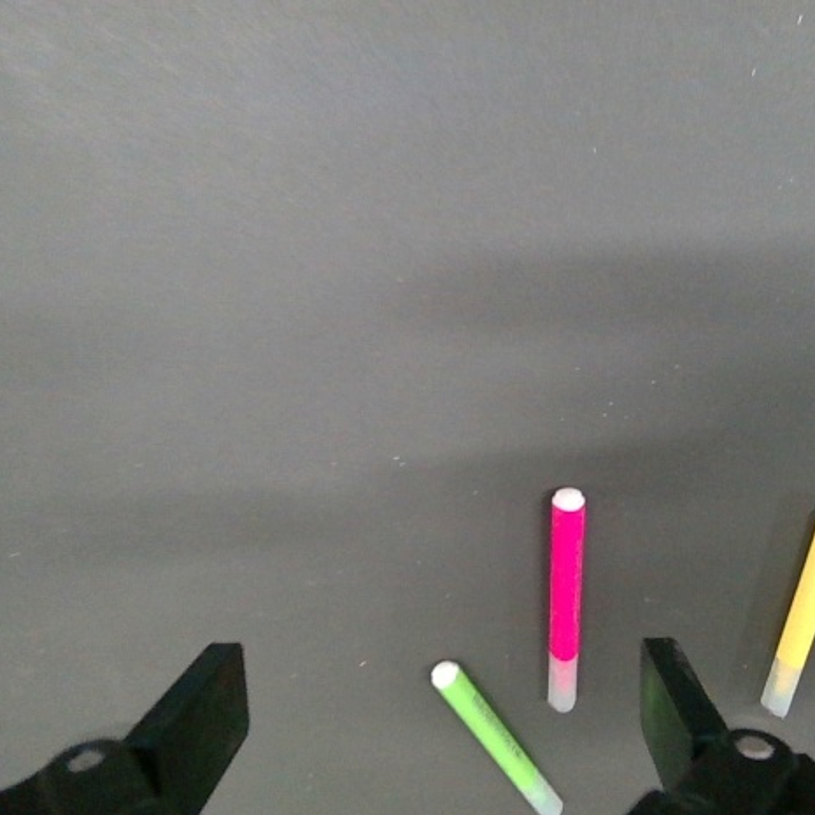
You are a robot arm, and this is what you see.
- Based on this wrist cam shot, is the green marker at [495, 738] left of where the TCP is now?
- No
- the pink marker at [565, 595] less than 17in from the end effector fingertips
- Yes
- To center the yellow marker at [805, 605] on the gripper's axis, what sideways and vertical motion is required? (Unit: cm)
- 17.4cm to the right and 4.6cm down
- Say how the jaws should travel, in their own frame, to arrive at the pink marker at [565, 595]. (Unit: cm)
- 4.8cm to the right, 3.6cm down and 17.3cm forward
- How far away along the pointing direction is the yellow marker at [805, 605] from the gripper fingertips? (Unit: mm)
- About 182mm
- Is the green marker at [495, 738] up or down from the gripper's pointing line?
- Down
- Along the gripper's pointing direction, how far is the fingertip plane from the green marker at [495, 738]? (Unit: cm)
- About 20.0cm
